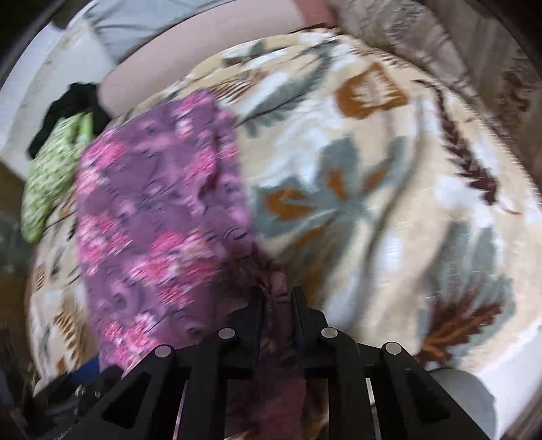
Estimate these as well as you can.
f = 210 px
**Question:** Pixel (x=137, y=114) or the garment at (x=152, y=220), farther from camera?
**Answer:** Pixel (x=137, y=114).

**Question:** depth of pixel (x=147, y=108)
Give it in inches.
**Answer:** 16.3 in.

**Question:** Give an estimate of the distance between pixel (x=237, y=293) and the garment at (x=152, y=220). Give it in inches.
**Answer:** 3.8 in.

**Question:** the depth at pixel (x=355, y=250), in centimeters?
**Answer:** 11.6 cm.

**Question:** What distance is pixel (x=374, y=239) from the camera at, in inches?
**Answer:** 4.4 in.

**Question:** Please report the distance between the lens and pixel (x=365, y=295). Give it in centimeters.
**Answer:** 10.6 cm.

